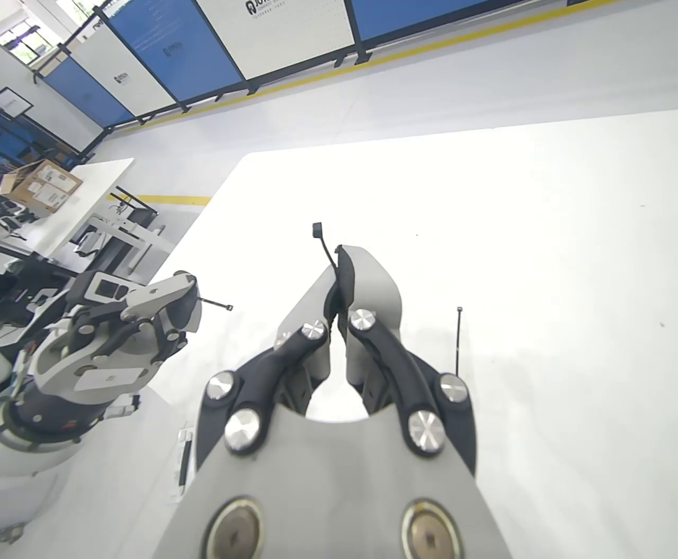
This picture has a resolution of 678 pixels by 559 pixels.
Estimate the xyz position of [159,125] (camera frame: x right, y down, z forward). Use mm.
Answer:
(-2259, -1740, 2890)

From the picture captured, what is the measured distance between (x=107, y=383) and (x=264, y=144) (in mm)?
2029

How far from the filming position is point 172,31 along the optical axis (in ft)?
7.170

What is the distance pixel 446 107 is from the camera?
53.85 inches

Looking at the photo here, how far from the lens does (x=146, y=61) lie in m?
2.491

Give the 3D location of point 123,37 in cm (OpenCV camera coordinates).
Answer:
(-220.6, -229.4, 233.1)

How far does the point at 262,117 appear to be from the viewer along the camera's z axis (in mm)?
2068

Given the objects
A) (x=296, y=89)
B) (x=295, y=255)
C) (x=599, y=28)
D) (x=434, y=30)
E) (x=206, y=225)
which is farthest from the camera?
(x=296, y=89)

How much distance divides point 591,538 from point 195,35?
345.4cm

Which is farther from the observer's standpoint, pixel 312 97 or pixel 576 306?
pixel 312 97

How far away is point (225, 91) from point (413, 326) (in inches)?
131.26

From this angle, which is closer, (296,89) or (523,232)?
(523,232)

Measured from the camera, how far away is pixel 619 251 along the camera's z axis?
25.5 cm

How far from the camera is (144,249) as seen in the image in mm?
1733

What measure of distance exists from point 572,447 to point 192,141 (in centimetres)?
308.8

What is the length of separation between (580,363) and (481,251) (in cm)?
14.6

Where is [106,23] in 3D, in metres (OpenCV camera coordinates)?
(-2.301, -2.363, 2.242)

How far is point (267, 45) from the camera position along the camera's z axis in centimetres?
209.7

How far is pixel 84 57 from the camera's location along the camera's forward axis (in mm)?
2599

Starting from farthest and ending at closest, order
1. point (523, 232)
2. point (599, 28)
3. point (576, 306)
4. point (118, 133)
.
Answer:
point (118, 133), point (599, 28), point (523, 232), point (576, 306)

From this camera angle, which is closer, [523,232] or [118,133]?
[523,232]

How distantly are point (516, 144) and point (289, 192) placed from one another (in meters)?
0.402

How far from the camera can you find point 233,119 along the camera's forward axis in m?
2.262
